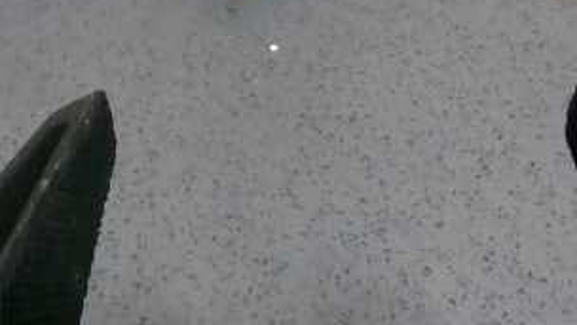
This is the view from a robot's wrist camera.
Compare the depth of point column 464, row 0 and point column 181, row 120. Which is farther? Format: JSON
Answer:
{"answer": "point column 464, row 0"}
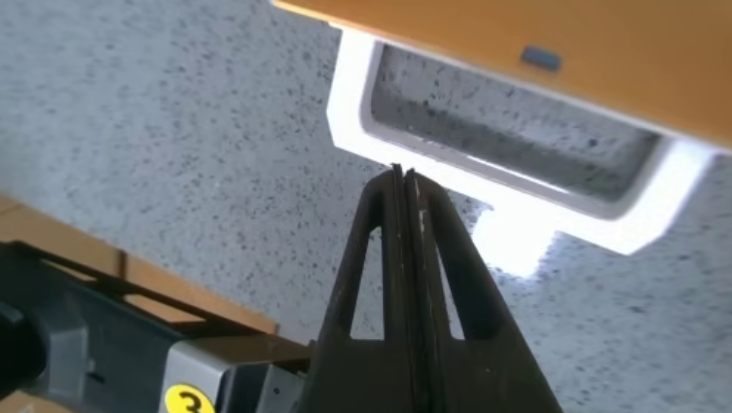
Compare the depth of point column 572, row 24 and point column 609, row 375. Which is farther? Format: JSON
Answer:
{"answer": "point column 609, row 375"}
